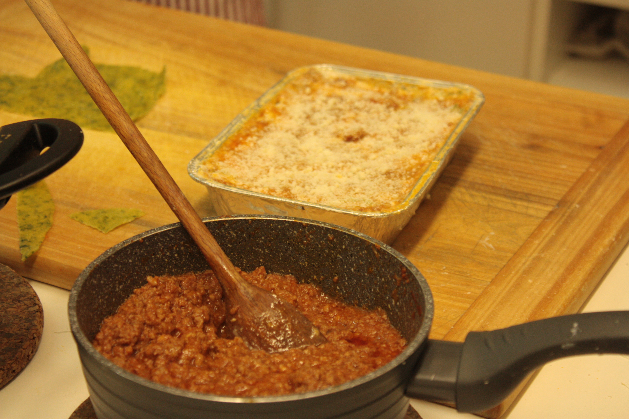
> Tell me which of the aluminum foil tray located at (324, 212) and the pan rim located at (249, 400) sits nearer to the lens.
pan rim
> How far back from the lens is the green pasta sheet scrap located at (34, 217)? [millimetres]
732
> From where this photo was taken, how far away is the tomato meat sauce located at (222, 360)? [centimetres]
53.2
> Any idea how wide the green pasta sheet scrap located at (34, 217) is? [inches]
1.1
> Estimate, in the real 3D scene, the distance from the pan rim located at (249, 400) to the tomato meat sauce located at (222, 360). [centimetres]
6.8
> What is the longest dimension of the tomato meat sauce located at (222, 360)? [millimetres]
177
